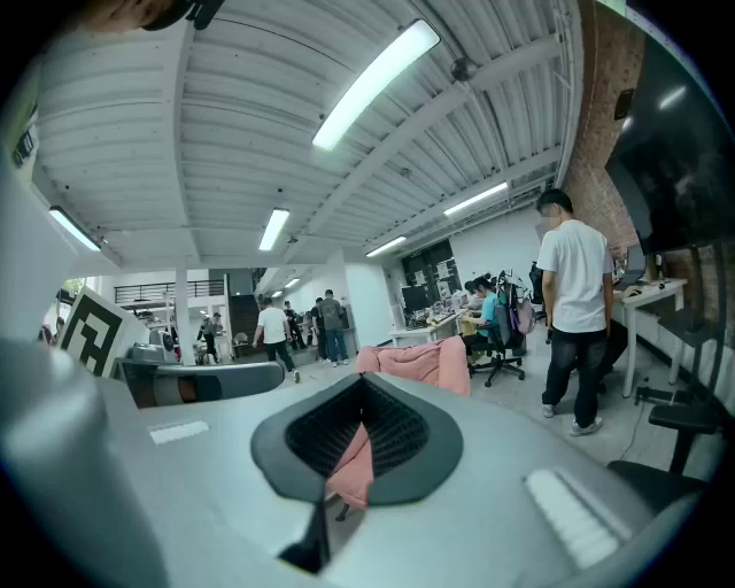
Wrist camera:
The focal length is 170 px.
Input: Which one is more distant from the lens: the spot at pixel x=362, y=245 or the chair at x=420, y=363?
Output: The spot at pixel x=362, y=245.
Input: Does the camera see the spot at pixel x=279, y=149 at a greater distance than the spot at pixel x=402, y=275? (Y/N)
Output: N.
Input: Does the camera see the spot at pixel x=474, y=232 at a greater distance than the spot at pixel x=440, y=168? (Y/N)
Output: Y.
